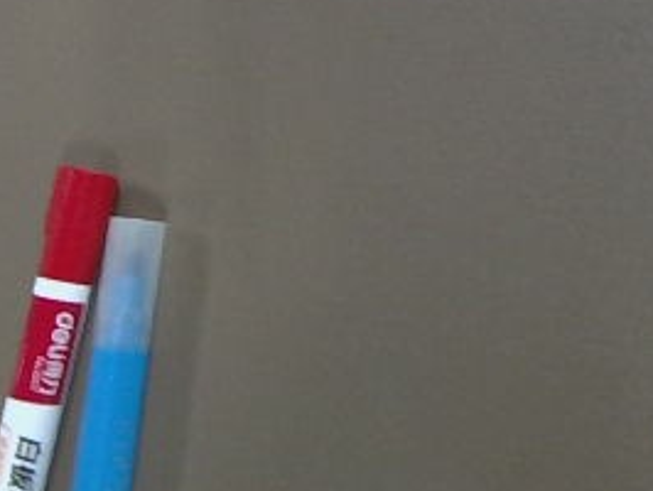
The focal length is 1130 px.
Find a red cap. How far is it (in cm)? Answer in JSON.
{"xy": [84, 195], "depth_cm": 32.0}
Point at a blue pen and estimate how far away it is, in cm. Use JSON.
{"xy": [133, 251], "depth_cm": 32.4}
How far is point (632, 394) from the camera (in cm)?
29.9
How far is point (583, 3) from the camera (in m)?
0.312
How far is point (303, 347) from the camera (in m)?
0.316
